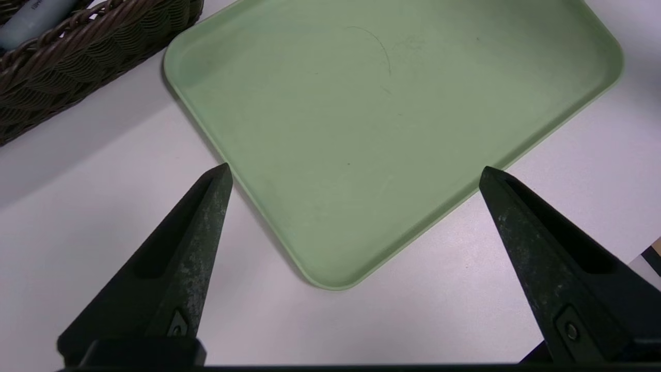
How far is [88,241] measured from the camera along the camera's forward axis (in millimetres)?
278

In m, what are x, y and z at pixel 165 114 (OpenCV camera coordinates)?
(-0.149, -0.067, 0.300)

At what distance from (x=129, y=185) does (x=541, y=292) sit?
30.6 centimetres

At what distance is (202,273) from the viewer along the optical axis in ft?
0.300

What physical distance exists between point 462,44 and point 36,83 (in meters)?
0.358

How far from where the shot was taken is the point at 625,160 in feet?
1.050

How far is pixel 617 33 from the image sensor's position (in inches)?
13.49

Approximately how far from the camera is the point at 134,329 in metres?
0.062

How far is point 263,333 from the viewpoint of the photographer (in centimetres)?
27.5

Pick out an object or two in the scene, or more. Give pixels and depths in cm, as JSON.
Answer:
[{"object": "green tray", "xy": [387, 103], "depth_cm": 31.3}]

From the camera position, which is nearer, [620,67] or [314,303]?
[314,303]

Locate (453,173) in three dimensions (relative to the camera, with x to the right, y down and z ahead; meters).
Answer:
(0.114, -0.014, 0.306)

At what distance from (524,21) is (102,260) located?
457mm

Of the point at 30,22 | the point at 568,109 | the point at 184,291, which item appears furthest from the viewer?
the point at 568,109

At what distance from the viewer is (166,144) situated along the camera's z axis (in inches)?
11.62

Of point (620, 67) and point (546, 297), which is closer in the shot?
point (546, 297)

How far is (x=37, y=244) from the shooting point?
27.5 centimetres

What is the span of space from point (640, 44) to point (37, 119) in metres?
0.580
